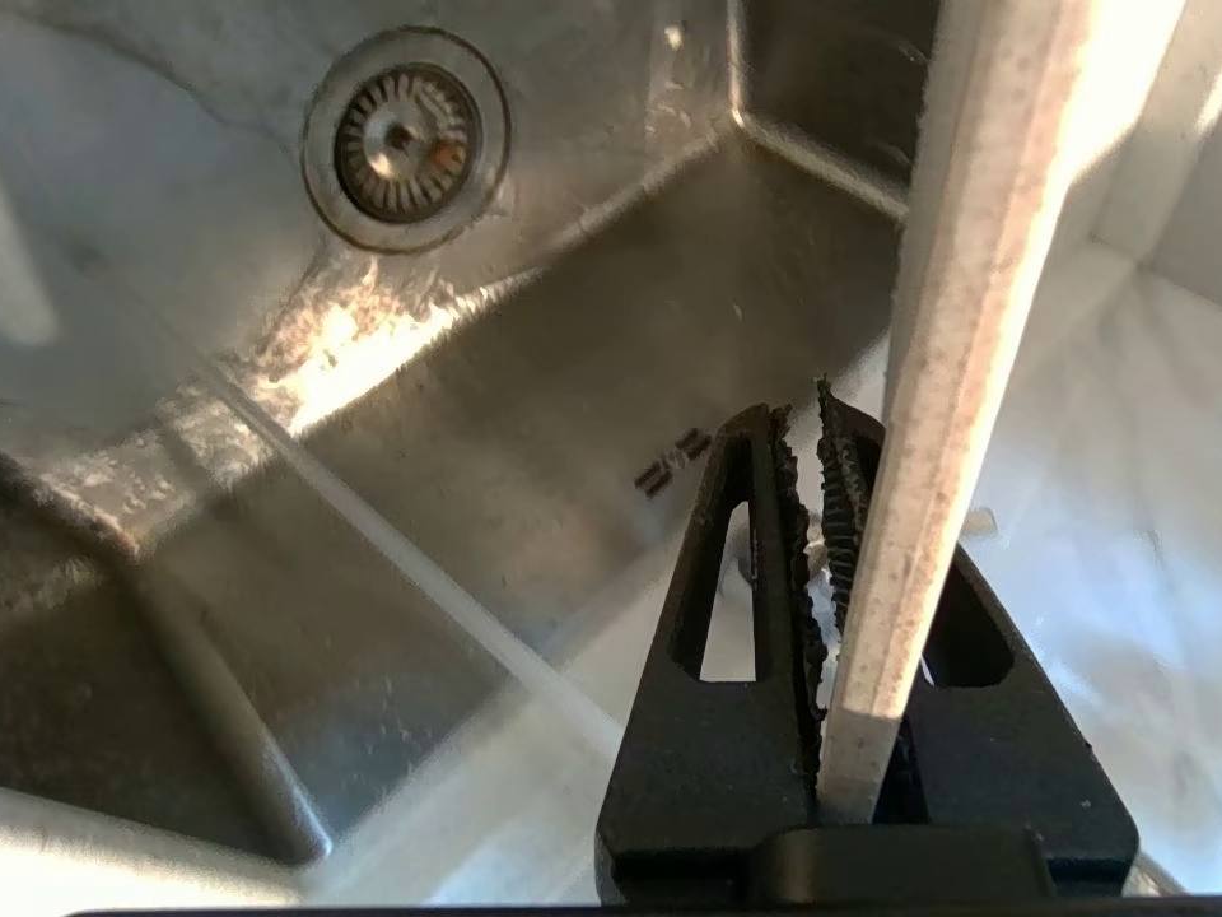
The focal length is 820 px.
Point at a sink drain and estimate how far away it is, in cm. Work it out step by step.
Position in the image: (405, 138)
Edges: (304, 140), (507, 140)
Size in pixels = 507 - 304 = 203 px
Real size ≈ 10.9 cm
Distance = focal length × real size / size in pixels = 820 × 10.9 / 203 = 44.0 cm
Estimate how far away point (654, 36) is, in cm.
49.2
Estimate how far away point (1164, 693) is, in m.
0.472
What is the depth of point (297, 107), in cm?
37.0
